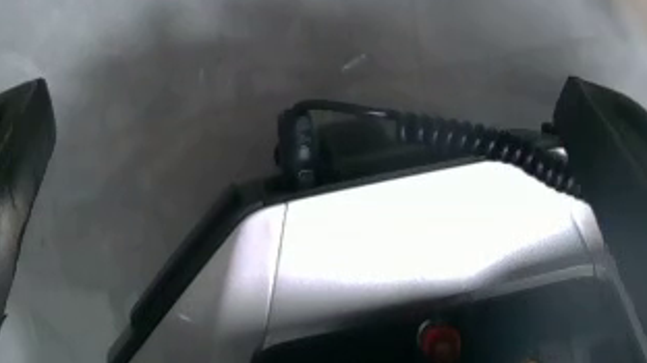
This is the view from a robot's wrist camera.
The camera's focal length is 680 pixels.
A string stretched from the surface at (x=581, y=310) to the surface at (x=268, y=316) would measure 219 mm.
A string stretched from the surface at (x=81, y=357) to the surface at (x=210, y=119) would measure 282 mm.
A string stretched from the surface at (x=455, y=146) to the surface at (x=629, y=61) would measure 340 mm.
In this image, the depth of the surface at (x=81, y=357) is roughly 682 mm.
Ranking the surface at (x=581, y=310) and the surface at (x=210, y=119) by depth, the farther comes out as the surface at (x=210, y=119).
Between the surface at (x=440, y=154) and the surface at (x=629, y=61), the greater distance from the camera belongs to the surface at (x=629, y=61).
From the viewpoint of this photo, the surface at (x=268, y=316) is 448 mm away.
